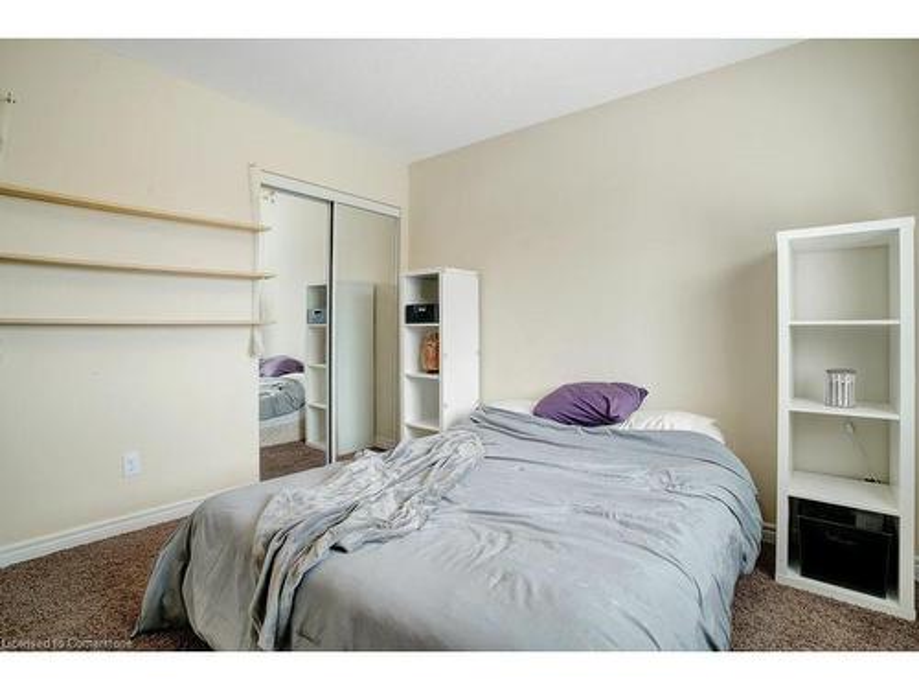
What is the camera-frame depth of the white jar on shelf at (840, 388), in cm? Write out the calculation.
Edge pixels: (840, 368), (840, 408)
True span across the line of sight: about 15.2 cm
Span in the image = 408 - 368 = 40 px
Focal length: about 460 px
Distance = focal length * true span / span in the image = 460 * 15.2 / 40 = 174.8 cm
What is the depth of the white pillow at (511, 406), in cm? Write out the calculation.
Edge pixels: (488, 402), (533, 408)
True span across the line of sight: about 26.5 cm
Span in the image = sqrt((533 - 488)^2 + (408 - 402)^2) = 45 px
Distance = focal length * true span / span in the image = 460 * 26.5 / 45 = 270.9 cm
